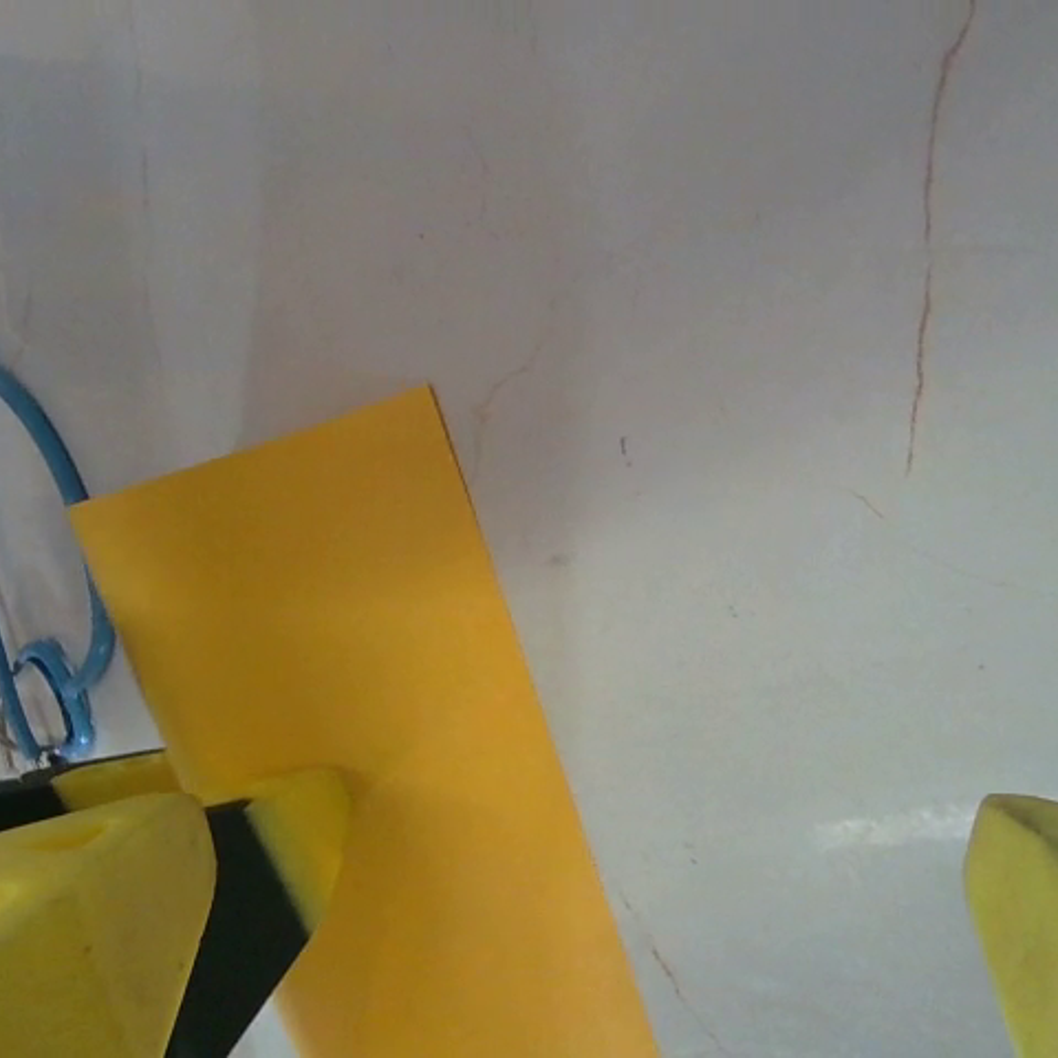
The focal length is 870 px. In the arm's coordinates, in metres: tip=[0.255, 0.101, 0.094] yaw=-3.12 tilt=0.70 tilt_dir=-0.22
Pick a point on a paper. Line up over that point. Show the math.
Paper: pixel (340, 706)
Spot straight below the gripper: (881, 607)
Gap right in the picture ≈ -0.127 m
Gap up in the picture ≈ -0.052 m
Picture right, in the arm's axes = (cos(yaw), sin(yaw)) = (cos(-3.12), sin(-3.12)) = (-1.000, -0.022)
Picture up, in the arm's axes = (-sin(yaw), cos(yaw)) = (0.022, -1.000)
Move = gap right × picture right + gap up × picture up = -0.127 × (-1.000, -0.022) + (-0.052) × (0.022, -1.000) = (0.126, 0.055) m
Target = tip + move = (0.255, 0.101) + (0.126, 0.055) = (0.381, 0.156) m
Length of the move = √(0.126² + 0.055²) = 0.137 m
Lined up already (within 0.02 m)? 0.137 ≥ 0.02, so no
